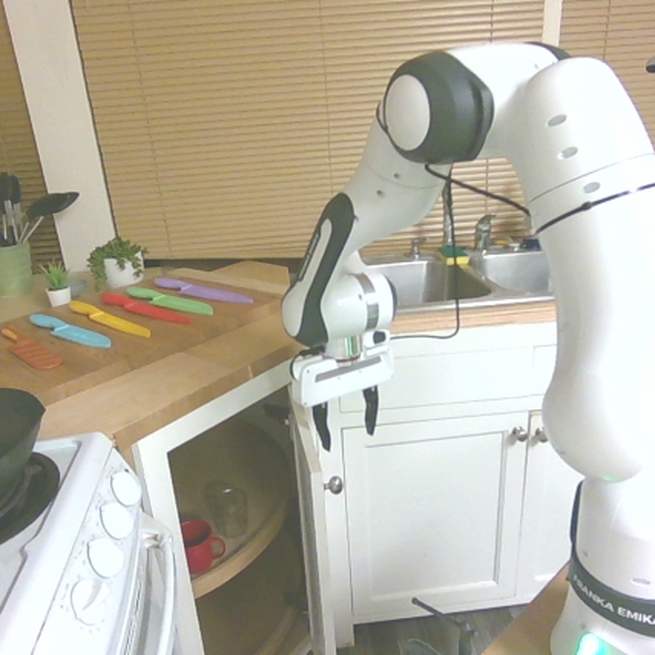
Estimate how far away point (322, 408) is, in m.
1.051
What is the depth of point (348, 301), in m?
0.897
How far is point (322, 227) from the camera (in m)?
0.809
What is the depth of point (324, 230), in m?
0.805
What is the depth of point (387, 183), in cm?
73.1
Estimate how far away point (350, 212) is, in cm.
76.6
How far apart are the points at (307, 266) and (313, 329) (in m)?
0.093
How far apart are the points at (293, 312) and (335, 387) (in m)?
0.212
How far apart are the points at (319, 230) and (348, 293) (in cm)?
12.5
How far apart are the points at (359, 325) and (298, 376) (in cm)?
16.0
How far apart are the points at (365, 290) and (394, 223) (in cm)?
16.2
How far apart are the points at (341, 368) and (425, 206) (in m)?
0.374
